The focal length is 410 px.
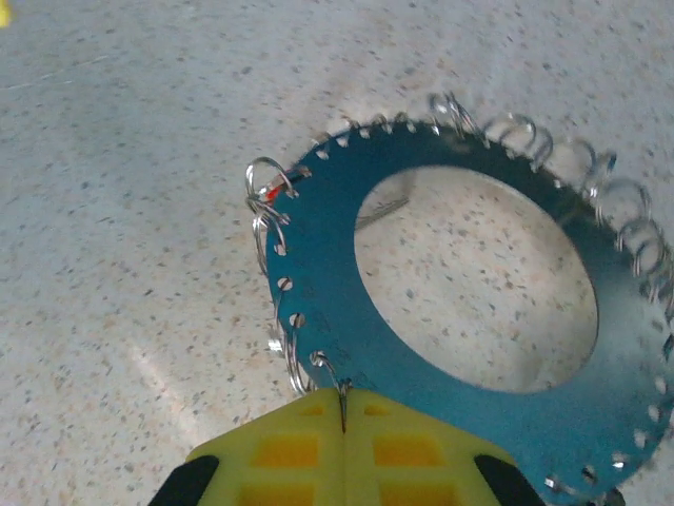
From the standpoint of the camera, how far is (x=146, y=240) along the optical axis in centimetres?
20.3

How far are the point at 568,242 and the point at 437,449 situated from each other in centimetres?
13.6

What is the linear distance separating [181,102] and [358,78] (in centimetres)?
9.5

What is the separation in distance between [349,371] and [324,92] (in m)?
0.150

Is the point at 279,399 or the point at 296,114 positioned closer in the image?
the point at 279,399

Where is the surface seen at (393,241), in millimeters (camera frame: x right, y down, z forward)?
(24, -7, 182)

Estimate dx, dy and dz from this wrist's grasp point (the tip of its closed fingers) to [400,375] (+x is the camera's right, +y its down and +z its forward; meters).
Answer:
(0.015, -0.003, 0.016)

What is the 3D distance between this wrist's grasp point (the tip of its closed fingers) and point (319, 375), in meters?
0.015

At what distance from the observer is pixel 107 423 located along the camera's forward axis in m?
0.184

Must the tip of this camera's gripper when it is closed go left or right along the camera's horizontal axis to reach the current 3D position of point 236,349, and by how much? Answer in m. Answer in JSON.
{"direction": "left", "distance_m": 0.047}

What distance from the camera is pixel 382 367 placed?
110 millimetres

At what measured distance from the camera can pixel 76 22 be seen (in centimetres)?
24.7

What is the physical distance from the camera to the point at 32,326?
0.664 feet

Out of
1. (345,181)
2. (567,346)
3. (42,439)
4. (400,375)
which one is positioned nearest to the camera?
(400,375)

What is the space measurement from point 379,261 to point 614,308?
0.089 m

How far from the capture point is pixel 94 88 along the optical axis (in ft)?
0.762

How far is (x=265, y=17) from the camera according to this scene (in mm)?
224

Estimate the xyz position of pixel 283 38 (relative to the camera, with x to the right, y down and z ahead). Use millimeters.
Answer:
(-29, -117, 218)

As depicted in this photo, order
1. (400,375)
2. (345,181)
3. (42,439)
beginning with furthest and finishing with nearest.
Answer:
(42,439) > (345,181) > (400,375)

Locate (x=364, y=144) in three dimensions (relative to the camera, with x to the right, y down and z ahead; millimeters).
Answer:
(10, -41, 149)

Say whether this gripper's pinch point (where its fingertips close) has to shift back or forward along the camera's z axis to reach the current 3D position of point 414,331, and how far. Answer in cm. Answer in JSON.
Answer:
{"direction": "forward", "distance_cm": 7.9}

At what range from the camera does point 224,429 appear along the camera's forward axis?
0.575ft

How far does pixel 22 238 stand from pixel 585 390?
262 millimetres

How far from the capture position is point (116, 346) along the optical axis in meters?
0.192

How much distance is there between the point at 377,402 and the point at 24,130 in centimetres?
26.1

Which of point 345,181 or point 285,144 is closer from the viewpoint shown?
point 345,181

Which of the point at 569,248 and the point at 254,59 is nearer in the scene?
the point at 569,248
